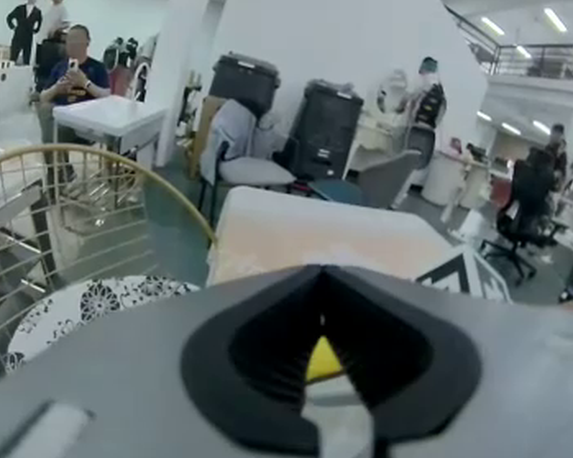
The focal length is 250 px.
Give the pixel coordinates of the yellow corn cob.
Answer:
(324, 358)

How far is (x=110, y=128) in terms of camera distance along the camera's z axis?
1087 millimetres

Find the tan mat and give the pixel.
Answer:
(314, 235)

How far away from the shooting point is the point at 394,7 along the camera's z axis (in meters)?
1.946

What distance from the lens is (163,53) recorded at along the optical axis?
1414 millimetres

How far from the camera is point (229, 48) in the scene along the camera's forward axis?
2.101 metres

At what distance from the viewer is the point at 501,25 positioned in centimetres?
438.6

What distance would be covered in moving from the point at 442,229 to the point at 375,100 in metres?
1.773

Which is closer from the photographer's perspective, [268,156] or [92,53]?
[268,156]

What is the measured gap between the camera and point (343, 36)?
2.129 meters

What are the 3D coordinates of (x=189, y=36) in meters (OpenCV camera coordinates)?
(-0.762, -1.324, 1.380)

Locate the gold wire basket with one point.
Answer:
(36,212)

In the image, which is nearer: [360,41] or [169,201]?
[169,201]

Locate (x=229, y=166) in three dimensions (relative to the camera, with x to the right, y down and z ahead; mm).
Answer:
(-306, -315, 1263)

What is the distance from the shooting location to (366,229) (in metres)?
0.645

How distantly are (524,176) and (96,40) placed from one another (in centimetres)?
700.8

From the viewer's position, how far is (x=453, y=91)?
8.683ft

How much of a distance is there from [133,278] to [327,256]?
411 mm

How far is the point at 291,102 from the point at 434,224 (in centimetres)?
222.0

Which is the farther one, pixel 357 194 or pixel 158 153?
pixel 158 153
